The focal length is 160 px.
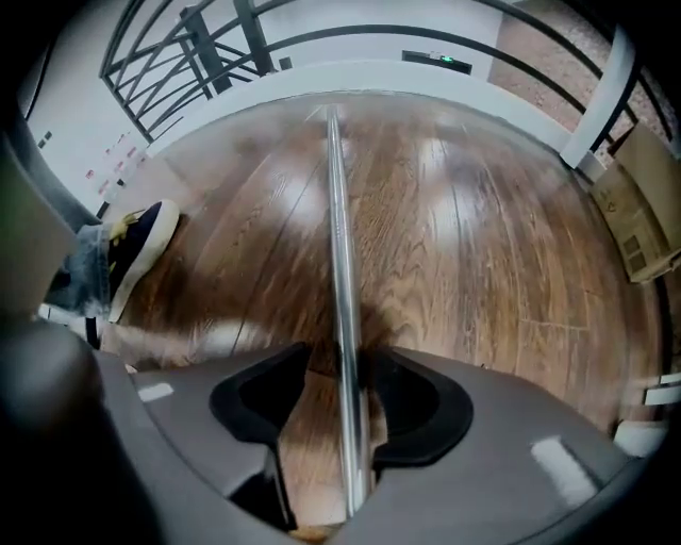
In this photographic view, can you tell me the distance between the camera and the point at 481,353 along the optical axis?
8.4 cm

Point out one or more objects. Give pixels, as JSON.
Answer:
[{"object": "broom handle", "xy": [338, 213]}]
